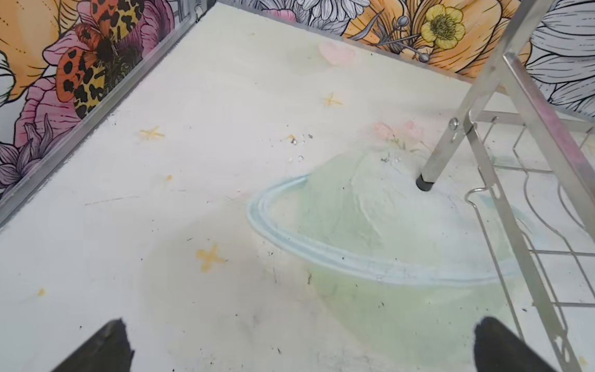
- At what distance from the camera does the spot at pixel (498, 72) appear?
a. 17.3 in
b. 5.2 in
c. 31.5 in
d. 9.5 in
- d. 9.5 in
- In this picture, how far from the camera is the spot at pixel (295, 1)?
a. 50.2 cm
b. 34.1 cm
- a. 50.2 cm
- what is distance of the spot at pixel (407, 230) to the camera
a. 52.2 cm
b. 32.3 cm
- b. 32.3 cm
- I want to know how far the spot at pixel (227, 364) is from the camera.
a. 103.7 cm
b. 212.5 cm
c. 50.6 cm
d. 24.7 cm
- d. 24.7 cm
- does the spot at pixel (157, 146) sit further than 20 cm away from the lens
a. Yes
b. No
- a. Yes
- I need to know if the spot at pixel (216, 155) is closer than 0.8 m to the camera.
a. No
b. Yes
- b. Yes
